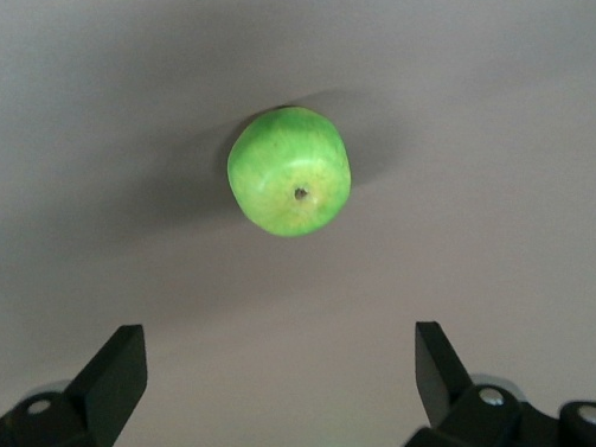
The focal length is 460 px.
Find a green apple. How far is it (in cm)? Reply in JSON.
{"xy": [290, 172], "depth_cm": 27.0}
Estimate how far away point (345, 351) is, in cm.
41.7
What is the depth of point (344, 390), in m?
0.438
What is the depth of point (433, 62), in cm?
31.3
